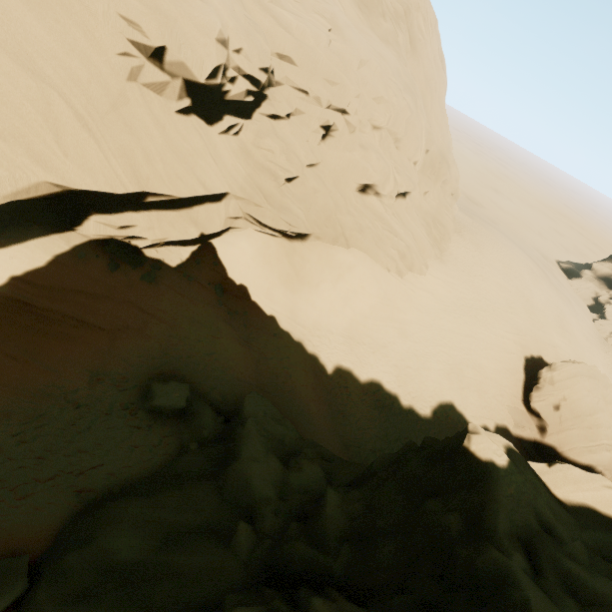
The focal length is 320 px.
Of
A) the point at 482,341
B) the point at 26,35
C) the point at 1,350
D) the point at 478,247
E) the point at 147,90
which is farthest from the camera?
the point at 478,247

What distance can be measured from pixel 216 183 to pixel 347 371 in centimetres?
1431

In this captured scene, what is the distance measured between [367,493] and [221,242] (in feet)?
49.6

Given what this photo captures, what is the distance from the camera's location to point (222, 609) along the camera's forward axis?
7358 millimetres

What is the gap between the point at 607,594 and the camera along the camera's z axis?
654 cm

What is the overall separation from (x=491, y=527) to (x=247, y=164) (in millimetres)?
18537

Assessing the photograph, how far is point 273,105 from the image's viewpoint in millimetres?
17822

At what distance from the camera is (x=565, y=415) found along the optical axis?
25.8 meters

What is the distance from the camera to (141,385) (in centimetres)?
1274

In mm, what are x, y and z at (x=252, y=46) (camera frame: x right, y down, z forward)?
(-2401, -11517, 14367)

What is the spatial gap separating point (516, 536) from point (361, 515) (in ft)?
12.3

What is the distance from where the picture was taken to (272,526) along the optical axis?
31.1ft

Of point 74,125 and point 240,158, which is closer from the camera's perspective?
point 74,125

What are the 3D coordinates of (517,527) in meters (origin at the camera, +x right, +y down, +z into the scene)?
(5.14, 5.40, 7.70)

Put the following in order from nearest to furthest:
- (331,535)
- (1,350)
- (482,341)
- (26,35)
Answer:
(331,535)
(26,35)
(1,350)
(482,341)

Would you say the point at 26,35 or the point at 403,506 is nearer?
the point at 403,506

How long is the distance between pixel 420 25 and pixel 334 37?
44.5 ft

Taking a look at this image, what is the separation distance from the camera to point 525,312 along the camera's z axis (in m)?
36.2

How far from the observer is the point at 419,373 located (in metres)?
24.9

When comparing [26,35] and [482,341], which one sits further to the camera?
[482,341]

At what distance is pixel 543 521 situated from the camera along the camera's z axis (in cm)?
793

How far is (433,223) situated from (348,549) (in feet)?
105

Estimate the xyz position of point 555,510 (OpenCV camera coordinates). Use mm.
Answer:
(6510, 5349, 8268)
